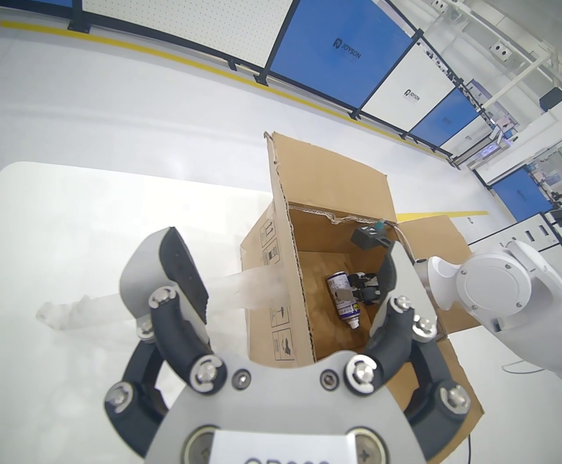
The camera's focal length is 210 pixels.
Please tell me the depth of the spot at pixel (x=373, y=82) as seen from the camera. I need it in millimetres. ~2564 mm
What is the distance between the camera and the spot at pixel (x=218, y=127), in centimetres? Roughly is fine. ~150 cm
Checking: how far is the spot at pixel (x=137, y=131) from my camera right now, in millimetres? ~1152 mm
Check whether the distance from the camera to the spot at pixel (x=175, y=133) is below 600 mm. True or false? False
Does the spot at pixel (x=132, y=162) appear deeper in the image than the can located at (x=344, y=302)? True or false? True
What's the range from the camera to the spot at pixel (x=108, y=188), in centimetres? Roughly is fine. ~35 cm
